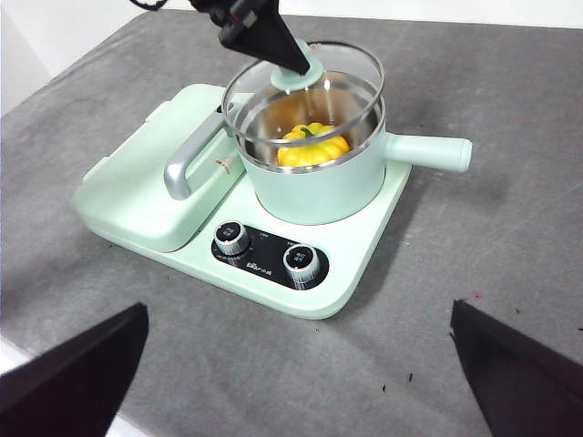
**The steamer at pixel (320, 187) — depth (cm)?**
39.5 centimetres

**Estimate, in the real 3D scene, the distance from the pumpkin at pixel (312, 148) to the lid at pixel (308, 83). I need it in cm.**
6.8 centimetres

**Find the distance between the pumpkin at pixel (312, 148) and the camera. I need it in cm.**
39.0 centimetres

**The lid at pixel (308, 83) vs the point at (1, 305): is the first one nearer the camera?**
Yep

**Nearer to camera: the point at (569, 339), or the point at (179, 212)?**
The point at (569, 339)

**depth of the point at (7, 128)
I need it in cm.**
79.9 centimetres

**Looking at this photo, what's the depth of the point at (261, 98) (cm)?**
42.9 centimetres

